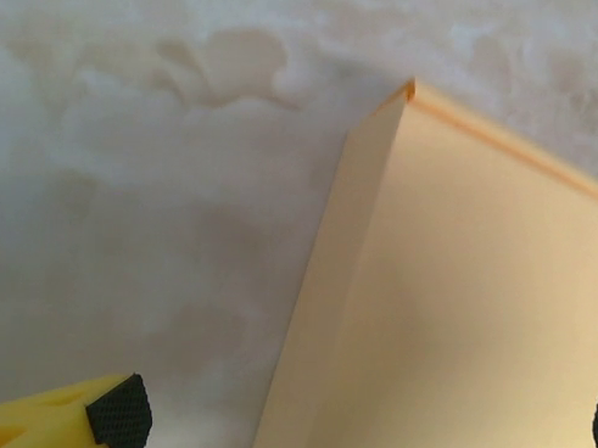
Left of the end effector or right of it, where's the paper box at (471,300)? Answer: Relative to the end effector, the paper box falls on the right.
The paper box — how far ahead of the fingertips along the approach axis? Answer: Only counting the approach direction, the paper box is forward of the fingertip plane by 37 mm.
